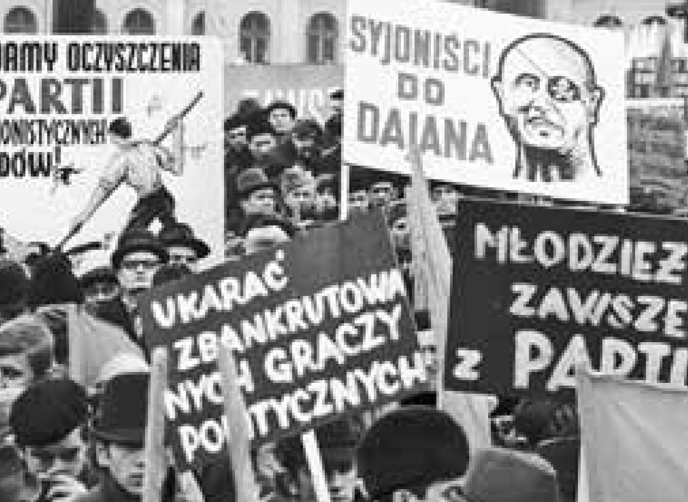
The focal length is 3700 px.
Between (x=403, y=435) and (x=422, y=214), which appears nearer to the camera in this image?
(x=403, y=435)

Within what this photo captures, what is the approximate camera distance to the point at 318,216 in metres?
15.4

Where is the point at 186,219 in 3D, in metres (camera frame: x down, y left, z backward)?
(-0.11, 0.58, -13.62)

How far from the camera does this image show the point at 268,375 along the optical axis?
287 inches

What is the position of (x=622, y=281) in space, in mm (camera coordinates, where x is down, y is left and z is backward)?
(59, -540, -7193)

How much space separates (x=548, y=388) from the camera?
7229 mm

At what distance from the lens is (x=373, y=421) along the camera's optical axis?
7796 mm

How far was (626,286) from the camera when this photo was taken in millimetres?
7205

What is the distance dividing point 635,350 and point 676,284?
16cm

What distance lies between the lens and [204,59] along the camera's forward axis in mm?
14193

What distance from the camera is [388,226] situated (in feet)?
27.7

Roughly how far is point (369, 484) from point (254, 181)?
8.36 meters

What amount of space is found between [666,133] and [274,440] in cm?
1355

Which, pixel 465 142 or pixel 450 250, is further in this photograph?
pixel 465 142

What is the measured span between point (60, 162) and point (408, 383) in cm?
646

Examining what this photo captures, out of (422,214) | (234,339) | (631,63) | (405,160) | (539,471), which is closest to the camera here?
(539,471)

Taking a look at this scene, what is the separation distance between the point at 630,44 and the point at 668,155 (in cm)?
3682

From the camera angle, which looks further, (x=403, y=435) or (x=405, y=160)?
(x=405, y=160)

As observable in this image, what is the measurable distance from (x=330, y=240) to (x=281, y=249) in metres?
0.13

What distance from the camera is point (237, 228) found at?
16.1 metres

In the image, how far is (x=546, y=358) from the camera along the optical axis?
23.7 feet

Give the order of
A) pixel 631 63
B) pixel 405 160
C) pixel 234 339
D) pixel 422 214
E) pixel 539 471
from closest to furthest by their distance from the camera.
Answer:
pixel 539 471 → pixel 234 339 → pixel 422 214 → pixel 405 160 → pixel 631 63

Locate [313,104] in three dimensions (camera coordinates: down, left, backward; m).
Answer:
(-1.06, 0.22, -26.90)
